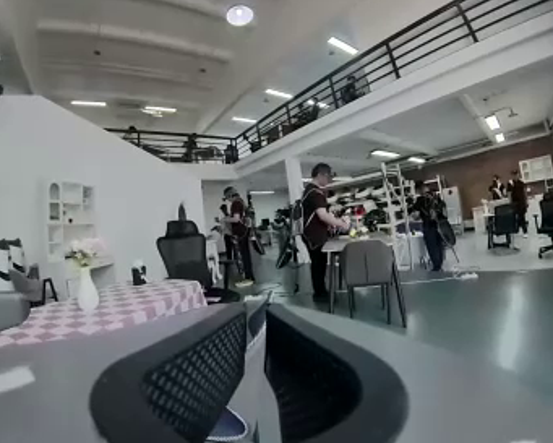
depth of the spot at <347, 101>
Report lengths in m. Around 4.060 metres.
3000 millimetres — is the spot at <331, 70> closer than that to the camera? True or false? False.
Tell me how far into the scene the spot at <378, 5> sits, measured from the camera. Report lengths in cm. Around 321.8 centimetres.
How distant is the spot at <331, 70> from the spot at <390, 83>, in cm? Around 256.9 centimetres.
